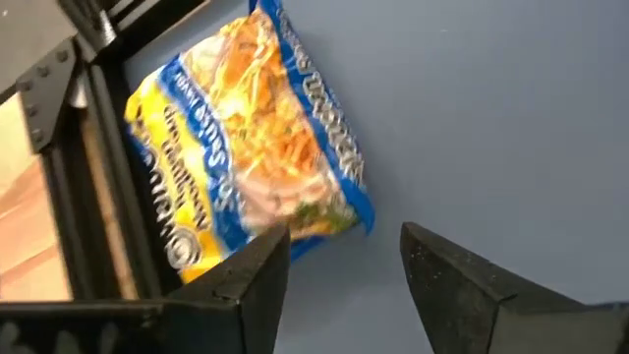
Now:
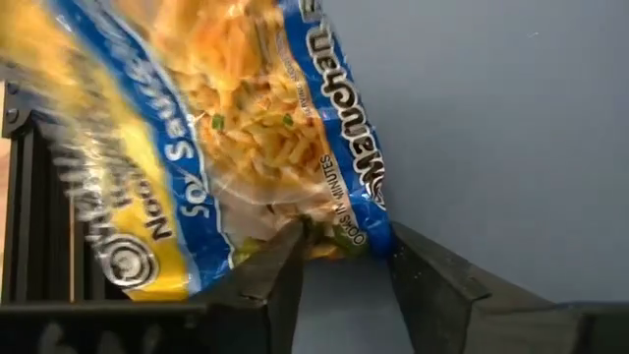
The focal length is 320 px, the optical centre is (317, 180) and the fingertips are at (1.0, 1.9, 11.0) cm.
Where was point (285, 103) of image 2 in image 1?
[286, 120]
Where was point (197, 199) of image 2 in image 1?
[225, 193]
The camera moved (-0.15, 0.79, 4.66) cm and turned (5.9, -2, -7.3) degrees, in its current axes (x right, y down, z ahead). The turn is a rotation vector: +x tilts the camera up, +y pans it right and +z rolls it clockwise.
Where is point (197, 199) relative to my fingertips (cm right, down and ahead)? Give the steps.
Same point in image 1: (225, 193)
Lens distortion: small
With the camera's turn undone = (225, 193) rotated by (-5.9, 2, 7.3) degrees = (233, 215)
Parallax in x = 233 − 197 = 36 px
Pixels from centre = 233 − 317 = -84 px
Depth = (focal length × move right − pixels from centre × move ahead) ÷ parallax = (320 × (-0.15) − (-84) × 4.66) ÷ 36 = (-48 − (-391.44)) ÷ 36 = 343.44 ÷ 36 = 9.5 cm
Right of the camera = (x − centre x) × depth ÷ focal length = (197 − 317) × 9.5 ÷ 320 = -3.6 cm
Down from the camera = (y − centre y) × depth ÷ focal length = (199 − 180) × 9.5 ÷ 320 = 0.6 cm
From the fingertips = (right, down, depth) − fingertips = (-3.6, 0.6, 9.5) − (1.0, 1.9, 11.0) = (-4.6, -1.3, -1.5) cm
Between the fingers? maybe
